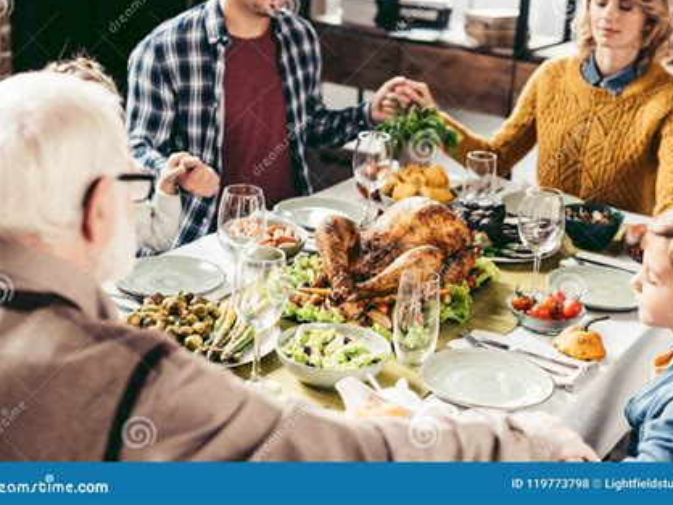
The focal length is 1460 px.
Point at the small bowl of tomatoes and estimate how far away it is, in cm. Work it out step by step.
Position in the image: (546, 311)
Endpoints: (507, 306), (585, 312)
Apparent size = sqrt((585 - 507)^2 + (312 - 306)^2) = 78 px
True size: about 14.2 cm
Depth = focal length * true size / apparent size = 1460 * 14.2 / 78 = 265.8 cm
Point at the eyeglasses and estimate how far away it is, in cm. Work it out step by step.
Position in the image: (134, 182)
Endpoints: (84, 193), (155, 182)
Apparent size = sqrt((155 - 84)^2 + (193 - 182)^2) = 72 px
True size: about 9.7 cm
Depth = focal length * true size / apparent size = 1460 * 9.7 / 72 = 196.7 cm
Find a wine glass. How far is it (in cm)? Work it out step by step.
Position in the image: (261, 299)
Endpoints: (260, 386), (263, 246)
Apparent size = sqrt((263 - 260)^2 + (386 - 246)^2) = 140 px
True size: about 22.6 cm
Depth = focal length * true size / apparent size = 1460 * 22.6 / 140 = 235.7 cm
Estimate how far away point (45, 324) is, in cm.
187.4
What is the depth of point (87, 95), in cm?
190.2
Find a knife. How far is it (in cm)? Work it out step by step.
Position in the image: (512, 349)
Endpoints: (461, 335), (578, 367)
Apparent size = sqrt((578 - 461)^2 + (367 - 335)^2) = 121 px
True size: about 21.6 cm
Depth = focal length * true size / apparent size = 1460 * 21.6 / 121 = 260.6 cm
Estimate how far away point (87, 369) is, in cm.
187.5
